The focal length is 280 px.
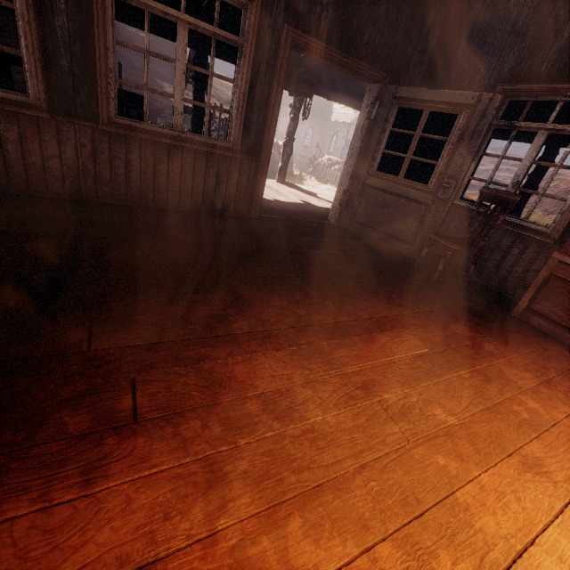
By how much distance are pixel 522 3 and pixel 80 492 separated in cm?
630

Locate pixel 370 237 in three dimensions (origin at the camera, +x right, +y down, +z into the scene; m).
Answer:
(1.44, -0.80, 4.76)

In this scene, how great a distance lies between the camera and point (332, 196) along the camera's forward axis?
27.7 feet

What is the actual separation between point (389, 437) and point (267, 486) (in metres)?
0.67

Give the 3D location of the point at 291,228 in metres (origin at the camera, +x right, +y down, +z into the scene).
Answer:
(0.10, -0.86, 4.31)

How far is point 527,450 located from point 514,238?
3175 millimetres

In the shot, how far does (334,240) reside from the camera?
14.2ft

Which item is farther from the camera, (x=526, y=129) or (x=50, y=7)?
(x=526, y=129)

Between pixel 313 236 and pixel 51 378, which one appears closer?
pixel 51 378

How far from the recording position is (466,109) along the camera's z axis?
3574 mm

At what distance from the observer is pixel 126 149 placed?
10.8ft

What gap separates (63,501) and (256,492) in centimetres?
62

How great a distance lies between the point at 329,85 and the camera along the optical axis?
314 inches

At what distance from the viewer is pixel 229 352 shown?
5.52 ft

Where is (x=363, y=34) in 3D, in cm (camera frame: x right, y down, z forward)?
(106, -337, 383)

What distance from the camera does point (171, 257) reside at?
8.45 ft

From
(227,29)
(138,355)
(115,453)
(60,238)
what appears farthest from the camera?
(227,29)

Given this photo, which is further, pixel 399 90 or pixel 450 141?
pixel 399 90

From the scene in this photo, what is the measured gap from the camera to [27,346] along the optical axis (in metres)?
1.39

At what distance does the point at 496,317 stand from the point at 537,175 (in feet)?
18.0

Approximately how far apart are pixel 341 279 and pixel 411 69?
12.3 ft

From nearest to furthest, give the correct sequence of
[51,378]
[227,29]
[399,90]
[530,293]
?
[51,378] → [530,293] → [399,90] → [227,29]

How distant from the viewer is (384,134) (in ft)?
14.2
